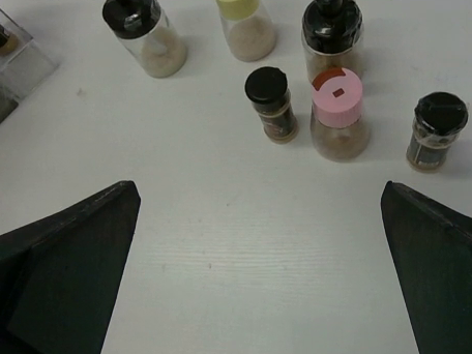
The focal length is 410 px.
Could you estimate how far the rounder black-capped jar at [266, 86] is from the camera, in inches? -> about 15.0 in
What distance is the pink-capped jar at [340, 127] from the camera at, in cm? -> about 38.1 cm
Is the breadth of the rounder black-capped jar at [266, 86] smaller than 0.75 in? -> nope
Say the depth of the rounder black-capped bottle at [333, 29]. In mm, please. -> about 386 mm
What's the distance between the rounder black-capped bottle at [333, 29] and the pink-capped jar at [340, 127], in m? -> about 0.093 m
